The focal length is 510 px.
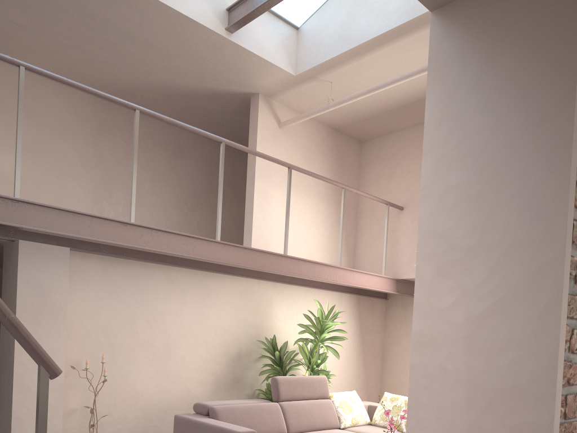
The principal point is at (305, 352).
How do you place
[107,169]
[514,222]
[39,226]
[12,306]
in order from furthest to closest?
[107,169], [12,306], [39,226], [514,222]

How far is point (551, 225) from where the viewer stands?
1.14 meters

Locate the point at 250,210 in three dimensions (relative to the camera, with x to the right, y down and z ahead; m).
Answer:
(-0.67, -1.72, 6.19)

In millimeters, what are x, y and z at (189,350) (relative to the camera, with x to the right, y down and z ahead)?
(-1262, -23, 5522)

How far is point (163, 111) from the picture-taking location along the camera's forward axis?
6778mm

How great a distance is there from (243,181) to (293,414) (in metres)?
4.54

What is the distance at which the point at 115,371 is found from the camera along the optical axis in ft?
16.3

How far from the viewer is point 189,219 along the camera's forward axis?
24.5 ft

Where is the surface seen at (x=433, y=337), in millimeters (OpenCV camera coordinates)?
(338, -41, 1352)

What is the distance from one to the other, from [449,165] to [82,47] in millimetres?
5538

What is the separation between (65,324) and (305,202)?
3.57 meters

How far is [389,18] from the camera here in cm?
475

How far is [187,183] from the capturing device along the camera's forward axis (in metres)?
7.44

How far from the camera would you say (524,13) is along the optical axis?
1.20 meters

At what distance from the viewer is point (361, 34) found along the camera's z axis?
16.4ft

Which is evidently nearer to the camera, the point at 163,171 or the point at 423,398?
the point at 423,398

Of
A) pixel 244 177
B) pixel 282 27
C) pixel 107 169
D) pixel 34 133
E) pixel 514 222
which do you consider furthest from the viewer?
pixel 244 177

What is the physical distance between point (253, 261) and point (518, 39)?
410cm

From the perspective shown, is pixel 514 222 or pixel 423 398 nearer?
pixel 514 222

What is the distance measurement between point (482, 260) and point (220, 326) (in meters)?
4.75

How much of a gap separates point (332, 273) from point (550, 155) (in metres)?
4.89

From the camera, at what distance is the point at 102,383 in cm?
488

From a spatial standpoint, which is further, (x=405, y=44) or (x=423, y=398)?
(x=405, y=44)
